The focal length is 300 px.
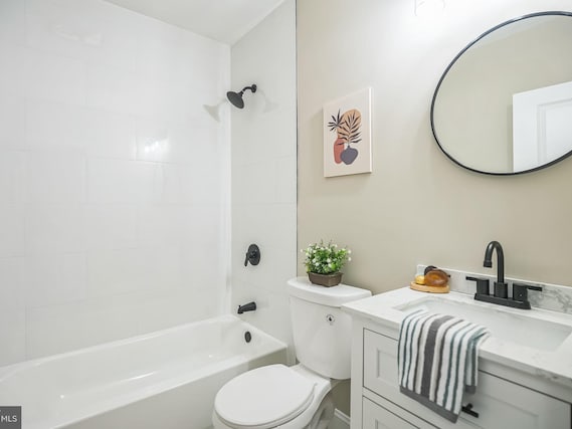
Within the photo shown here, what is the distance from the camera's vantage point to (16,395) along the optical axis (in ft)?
4.93

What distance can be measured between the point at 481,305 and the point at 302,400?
30.5 inches

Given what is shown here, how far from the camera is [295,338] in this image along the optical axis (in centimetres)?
152

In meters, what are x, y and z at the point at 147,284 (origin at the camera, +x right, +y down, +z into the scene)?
(-0.97, 0.49, 2.05)

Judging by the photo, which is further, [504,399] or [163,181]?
[163,181]

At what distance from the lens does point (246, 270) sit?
2.27m

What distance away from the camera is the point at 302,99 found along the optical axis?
1832 millimetres

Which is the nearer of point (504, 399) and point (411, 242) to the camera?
point (504, 399)

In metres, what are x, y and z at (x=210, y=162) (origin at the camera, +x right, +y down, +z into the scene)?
(-0.59, -0.41, 2.33)

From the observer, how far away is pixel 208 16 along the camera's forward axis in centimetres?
205

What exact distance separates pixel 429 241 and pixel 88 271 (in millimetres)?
1937

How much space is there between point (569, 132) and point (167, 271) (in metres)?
2.19

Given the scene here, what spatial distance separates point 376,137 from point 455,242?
23.3 inches

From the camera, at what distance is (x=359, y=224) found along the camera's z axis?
5.07 feet

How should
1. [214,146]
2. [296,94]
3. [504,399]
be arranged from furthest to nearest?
1. [214,146]
2. [296,94]
3. [504,399]

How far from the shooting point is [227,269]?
7.99ft

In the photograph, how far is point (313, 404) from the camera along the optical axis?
4.21ft

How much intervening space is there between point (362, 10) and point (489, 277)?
4.43 ft

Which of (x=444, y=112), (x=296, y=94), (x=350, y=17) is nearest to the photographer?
(x=444, y=112)

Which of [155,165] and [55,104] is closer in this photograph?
[55,104]

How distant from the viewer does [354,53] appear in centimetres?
155

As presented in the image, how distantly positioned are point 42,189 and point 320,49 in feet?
5.87

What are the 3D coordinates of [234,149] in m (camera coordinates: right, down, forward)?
(-0.41, -0.52, 2.39)
